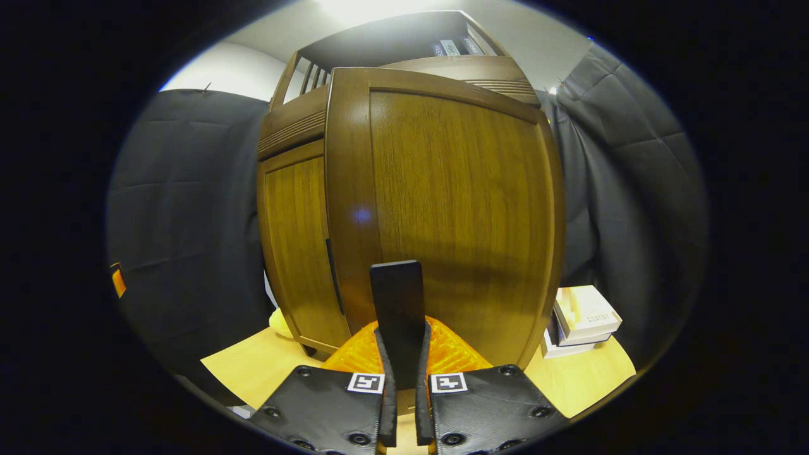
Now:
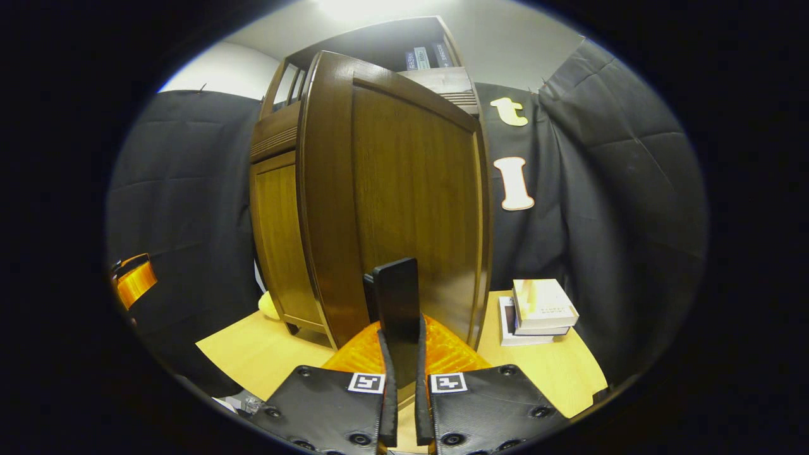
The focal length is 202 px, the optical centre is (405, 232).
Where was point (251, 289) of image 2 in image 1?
[261, 303]
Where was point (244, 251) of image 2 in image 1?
[252, 263]
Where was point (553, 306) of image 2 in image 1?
[597, 313]
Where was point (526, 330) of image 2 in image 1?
[572, 340]
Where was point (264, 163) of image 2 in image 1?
[274, 160]
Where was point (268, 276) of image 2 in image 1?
[280, 292]
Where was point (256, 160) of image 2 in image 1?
[265, 156]
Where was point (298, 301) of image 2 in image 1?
[316, 319]
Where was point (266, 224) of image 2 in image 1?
[277, 231]
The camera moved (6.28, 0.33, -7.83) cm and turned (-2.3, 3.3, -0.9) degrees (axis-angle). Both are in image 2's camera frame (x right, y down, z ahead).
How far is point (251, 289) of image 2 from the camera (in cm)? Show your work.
Match in image 1: (261, 303)
Lens distortion: too large to triangulate
Depth by eye: about 74.8 cm
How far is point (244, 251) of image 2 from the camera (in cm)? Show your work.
Match in image 1: (252, 263)
Lens distortion: too large to triangulate
Depth by eye: about 72.6 cm
